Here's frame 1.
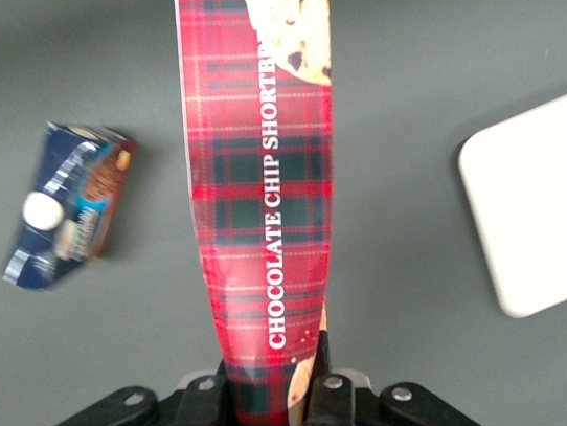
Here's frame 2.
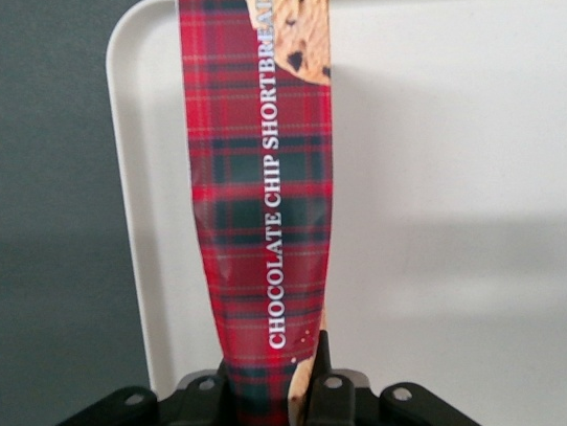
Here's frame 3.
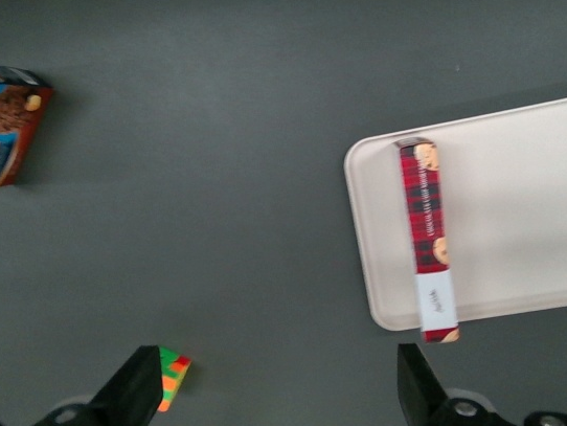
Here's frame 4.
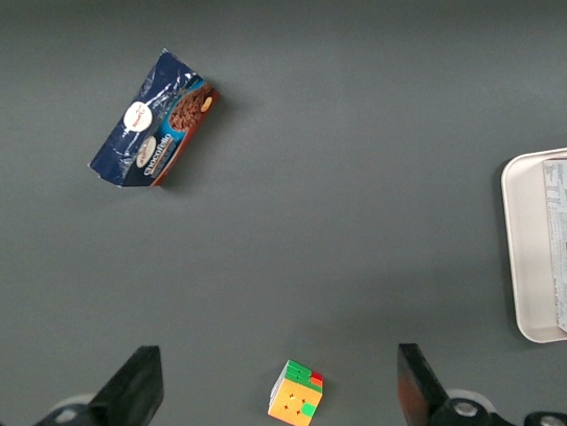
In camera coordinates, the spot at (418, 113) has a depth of 53.9 cm.
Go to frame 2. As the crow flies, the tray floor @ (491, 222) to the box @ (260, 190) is 15.4 cm.
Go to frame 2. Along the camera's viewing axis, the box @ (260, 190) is 10.6 cm out.
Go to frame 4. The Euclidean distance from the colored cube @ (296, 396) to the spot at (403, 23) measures 50.9 cm.
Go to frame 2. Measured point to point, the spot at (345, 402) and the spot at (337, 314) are 12.2 cm apart.
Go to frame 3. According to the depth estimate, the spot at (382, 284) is 54.3 cm from the camera.
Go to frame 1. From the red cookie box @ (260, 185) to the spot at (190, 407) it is 6.1 cm.
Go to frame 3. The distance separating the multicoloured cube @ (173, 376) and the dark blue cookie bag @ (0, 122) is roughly 39.1 cm.
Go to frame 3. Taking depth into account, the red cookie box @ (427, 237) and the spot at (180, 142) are 33.4 cm apart.
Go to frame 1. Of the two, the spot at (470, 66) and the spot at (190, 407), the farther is the spot at (470, 66).
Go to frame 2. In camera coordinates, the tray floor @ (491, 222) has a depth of 20.7 cm.
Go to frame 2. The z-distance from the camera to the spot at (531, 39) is 19.0 cm.
